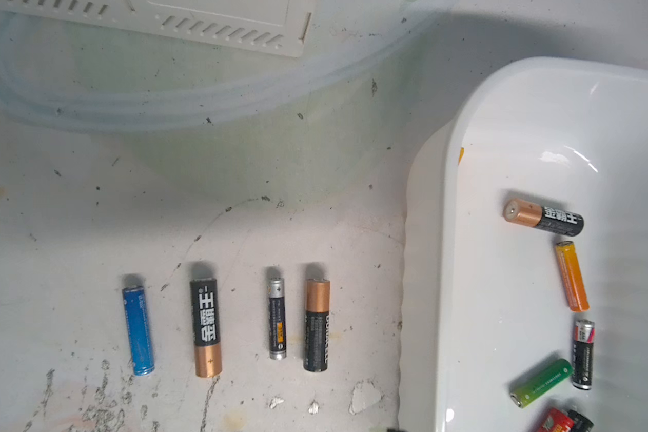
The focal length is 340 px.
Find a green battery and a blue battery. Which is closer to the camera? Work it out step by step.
Green battery: at (556, 373), depth ~ 22.3 cm
Blue battery: at (135, 309), depth ~ 17.9 cm
Compare the depths: 17.9 < 22.3
Closer to the camera: blue battery
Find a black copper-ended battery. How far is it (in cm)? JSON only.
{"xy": [316, 288], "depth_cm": 19.1}
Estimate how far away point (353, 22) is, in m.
0.197
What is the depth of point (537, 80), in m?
0.157
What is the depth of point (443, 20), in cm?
20.6
